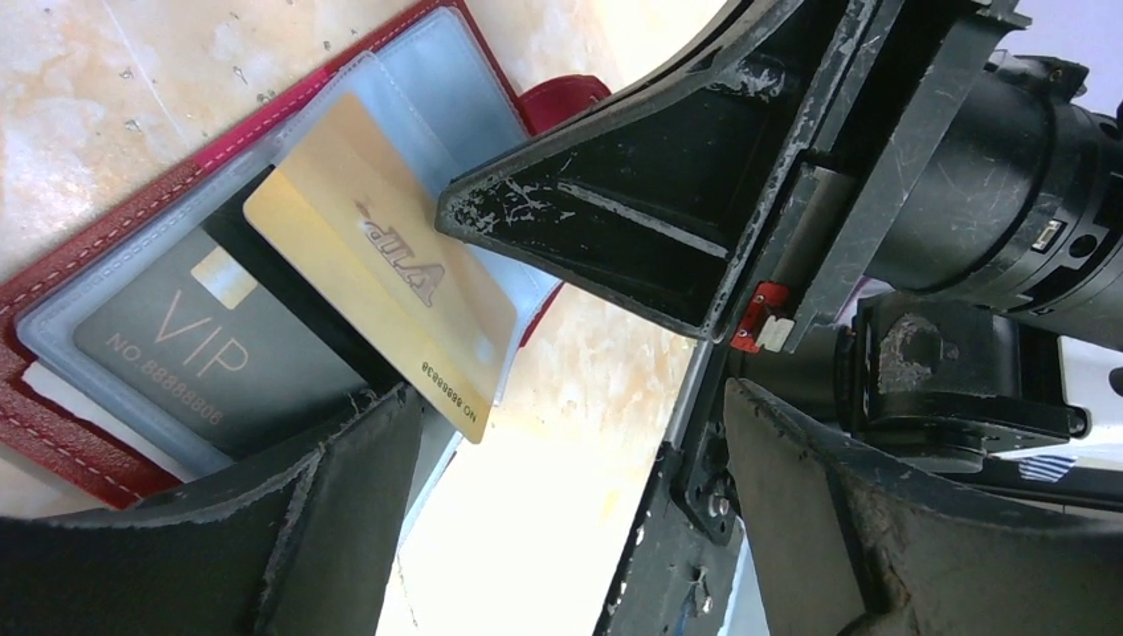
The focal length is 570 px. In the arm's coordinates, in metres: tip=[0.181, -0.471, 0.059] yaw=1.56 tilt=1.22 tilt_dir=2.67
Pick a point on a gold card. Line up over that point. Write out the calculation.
Gold card: at (341, 208)
Where the gripper would land: (491, 392)
Offset right in the picture: about -0.051 m
Offset up in the picture: about 0.041 m
Picture right, in the arm's axes = (cos(yaw), sin(yaw)) = (cos(1.56), sin(1.56)) = (0.011, 1.000)
Picture up, in the arm's axes = (-sin(yaw), cos(yaw)) = (-1.000, 0.011)
Move = offset right * picture right + offset up * picture up = -0.051 * (0.011, 1.000) + 0.041 * (-1.000, 0.011) = (-0.042, -0.051) m
Target = tip + move = (0.181, -0.471) + (-0.042, -0.051) = (0.139, -0.522) m
Length of the move = sqrt((-0.042)^2 + (-0.051)^2) = 0.066 m
Already lined up (within 0.02 m)? 0.066 >= 0.02, so no
